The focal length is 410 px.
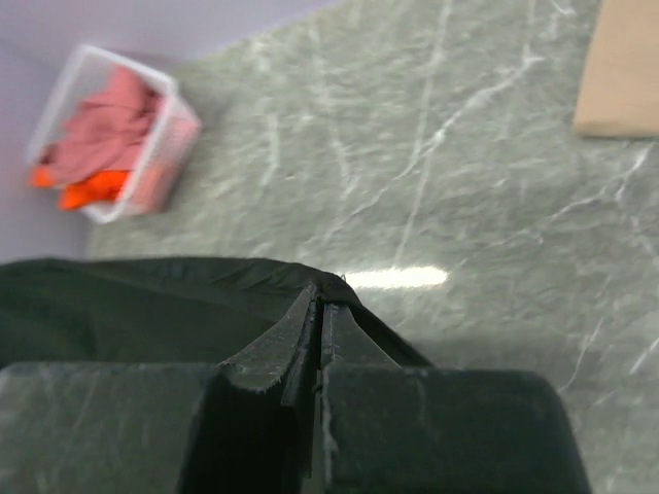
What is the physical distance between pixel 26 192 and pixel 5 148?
8.8cm

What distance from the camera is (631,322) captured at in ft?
1.328

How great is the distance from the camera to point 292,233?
61.0cm

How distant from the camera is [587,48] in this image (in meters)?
0.467

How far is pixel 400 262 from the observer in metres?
0.527

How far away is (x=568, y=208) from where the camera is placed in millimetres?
448

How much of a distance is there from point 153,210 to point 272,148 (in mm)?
259

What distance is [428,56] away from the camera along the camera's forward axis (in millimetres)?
559

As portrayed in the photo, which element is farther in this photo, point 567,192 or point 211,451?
point 567,192

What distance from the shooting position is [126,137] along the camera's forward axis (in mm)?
720

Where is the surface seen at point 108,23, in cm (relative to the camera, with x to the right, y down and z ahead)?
(-41.5, -40.2, 72.5)

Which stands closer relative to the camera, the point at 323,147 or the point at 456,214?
the point at 456,214

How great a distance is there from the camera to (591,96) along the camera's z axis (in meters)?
0.431

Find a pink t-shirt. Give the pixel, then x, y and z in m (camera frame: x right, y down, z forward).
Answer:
[104, 117], at (-0.426, -0.233, 0.732)

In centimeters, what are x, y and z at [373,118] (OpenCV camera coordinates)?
(5.1, -18.2, 58.2)

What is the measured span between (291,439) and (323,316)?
0.051 metres

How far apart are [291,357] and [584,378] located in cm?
44.0

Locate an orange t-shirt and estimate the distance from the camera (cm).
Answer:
(94, 189), 70.8 cm
